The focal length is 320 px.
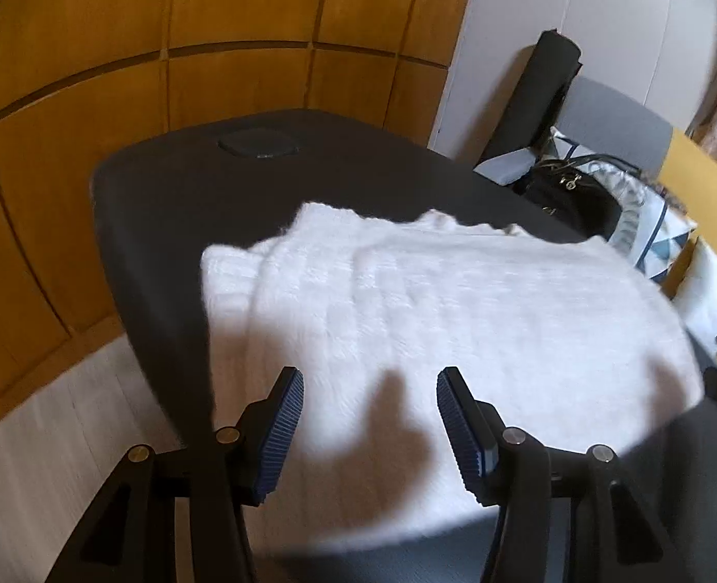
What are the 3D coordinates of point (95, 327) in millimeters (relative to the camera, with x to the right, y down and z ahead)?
(-674, 90, 598)

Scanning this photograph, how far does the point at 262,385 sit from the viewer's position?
0.145 meters

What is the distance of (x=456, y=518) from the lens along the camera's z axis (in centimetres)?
11.9

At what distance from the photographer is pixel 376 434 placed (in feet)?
0.451

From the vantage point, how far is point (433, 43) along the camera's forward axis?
3.008 feet

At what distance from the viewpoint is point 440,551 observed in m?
0.110

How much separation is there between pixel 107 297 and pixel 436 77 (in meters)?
1.389

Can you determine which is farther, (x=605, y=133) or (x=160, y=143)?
(x=605, y=133)

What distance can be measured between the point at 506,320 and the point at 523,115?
1003 millimetres

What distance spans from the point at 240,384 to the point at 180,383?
0.047m

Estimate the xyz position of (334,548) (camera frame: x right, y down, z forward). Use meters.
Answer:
(-0.012, 0.113, 0.105)

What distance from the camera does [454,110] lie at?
1195 mm

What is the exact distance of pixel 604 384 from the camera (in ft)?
0.564

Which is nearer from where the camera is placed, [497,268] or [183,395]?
[183,395]

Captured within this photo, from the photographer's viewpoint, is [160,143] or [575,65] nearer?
[160,143]

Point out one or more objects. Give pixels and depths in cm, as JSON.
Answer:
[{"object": "black bag", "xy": [574, 197], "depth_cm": 62.7}, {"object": "white knitted garment", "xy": [450, 300], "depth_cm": 19.8}, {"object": "round inset", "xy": [257, 146], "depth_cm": 42.5}, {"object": "dark table", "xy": [177, 192], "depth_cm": 30.1}]

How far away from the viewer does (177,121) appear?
1.667ft

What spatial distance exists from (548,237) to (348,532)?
41.3cm
